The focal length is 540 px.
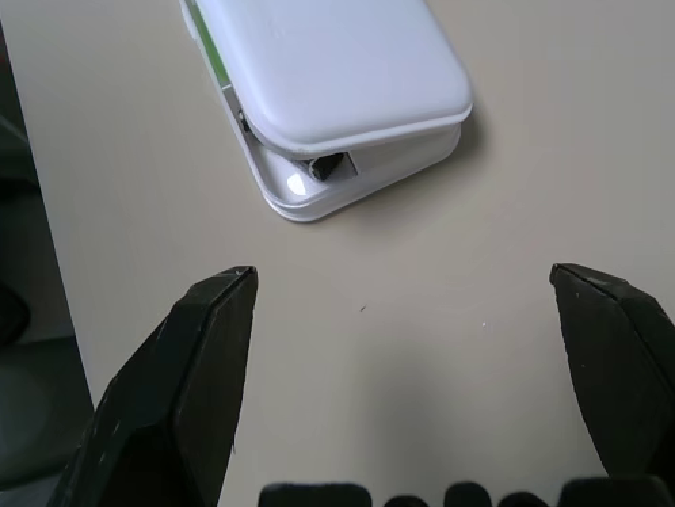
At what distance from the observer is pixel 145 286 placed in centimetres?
22.3

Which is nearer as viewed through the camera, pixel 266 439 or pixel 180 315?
pixel 180 315

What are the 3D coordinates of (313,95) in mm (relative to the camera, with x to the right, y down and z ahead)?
(-7, -50, 171)

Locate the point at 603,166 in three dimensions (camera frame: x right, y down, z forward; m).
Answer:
(0.105, -0.034, 0.204)

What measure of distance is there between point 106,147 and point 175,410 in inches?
7.41

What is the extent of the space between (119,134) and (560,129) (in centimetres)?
18.7

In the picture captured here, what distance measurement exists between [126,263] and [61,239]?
33mm

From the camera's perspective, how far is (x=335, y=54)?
18.1 cm

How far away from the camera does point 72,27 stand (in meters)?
0.25

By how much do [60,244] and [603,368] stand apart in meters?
0.22

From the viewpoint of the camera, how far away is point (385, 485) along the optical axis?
0.19 meters

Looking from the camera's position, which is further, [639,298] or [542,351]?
[542,351]

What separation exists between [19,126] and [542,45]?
392 millimetres

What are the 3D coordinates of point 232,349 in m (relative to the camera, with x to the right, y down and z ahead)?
(-0.021, 0.019, 0.109)

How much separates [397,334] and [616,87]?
13.3 centimetres

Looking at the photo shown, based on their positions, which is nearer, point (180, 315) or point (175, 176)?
point (180, 315)

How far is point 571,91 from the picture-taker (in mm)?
211

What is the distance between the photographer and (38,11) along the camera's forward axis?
0.26 m

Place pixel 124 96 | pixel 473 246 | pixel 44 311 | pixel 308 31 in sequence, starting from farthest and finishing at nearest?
pixel 44 311, pixel 124 96, pixel 473 246, pixel 308 31

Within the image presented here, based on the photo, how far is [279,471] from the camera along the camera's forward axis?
7.84 inches

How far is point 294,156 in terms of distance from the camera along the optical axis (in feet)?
0.55

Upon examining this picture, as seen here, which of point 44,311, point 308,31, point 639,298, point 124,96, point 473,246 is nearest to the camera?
point 639,298

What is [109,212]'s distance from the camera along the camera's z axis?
23.2 cm
